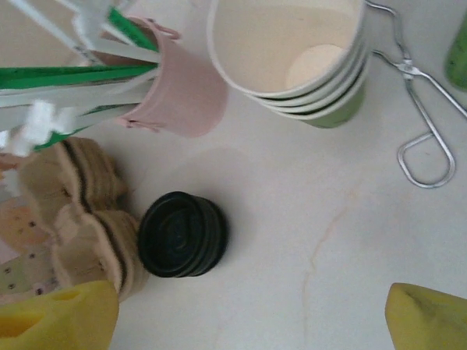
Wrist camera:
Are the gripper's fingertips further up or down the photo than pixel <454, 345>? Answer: Up.
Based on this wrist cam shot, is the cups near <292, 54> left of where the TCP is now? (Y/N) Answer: N.
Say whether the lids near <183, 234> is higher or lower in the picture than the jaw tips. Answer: Higher.
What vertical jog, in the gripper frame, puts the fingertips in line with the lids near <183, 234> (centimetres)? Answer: 12.1 cm down.
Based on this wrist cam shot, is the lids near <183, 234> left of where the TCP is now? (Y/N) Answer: Y.
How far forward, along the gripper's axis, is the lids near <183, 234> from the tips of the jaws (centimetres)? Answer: 20.3 cm.
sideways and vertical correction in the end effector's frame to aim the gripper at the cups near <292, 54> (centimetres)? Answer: 3.5 cm right, 5.6 cm up.
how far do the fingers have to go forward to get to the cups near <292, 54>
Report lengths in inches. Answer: 8.4 in.
